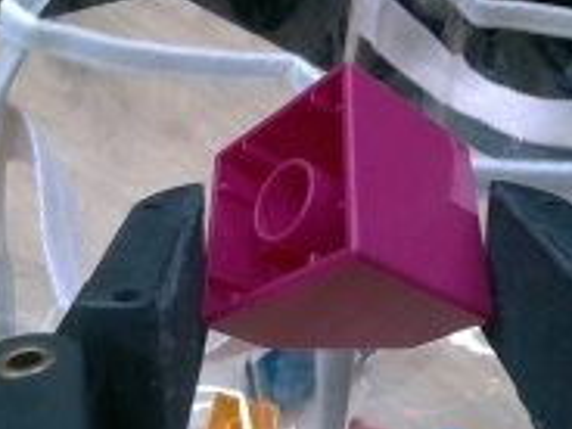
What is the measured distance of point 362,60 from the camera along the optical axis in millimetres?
376

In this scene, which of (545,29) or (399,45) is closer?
(545,29)

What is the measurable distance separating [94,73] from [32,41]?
0.02 m

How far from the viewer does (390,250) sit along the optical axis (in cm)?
8.5

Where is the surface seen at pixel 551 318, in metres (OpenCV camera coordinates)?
(0.031, 0.012, 0.080)

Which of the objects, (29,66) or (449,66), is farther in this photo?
(449,66)

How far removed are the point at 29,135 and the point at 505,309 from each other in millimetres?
181

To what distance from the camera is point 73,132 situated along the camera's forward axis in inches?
9.49

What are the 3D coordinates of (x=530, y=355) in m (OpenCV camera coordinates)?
(0.031, 0.018, 0.086)

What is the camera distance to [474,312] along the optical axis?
0.10 meters

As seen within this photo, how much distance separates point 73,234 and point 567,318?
0.600ft

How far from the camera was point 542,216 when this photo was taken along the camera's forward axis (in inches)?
3.50

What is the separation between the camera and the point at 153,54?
21.0cm

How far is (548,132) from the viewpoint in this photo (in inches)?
12.70

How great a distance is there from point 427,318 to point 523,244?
18 mm

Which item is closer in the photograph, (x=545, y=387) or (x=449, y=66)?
(x=545, y=387)

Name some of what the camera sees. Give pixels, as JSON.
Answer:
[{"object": "magenta brick", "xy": [346, 212]}]

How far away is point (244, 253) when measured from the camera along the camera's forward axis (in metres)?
0.10
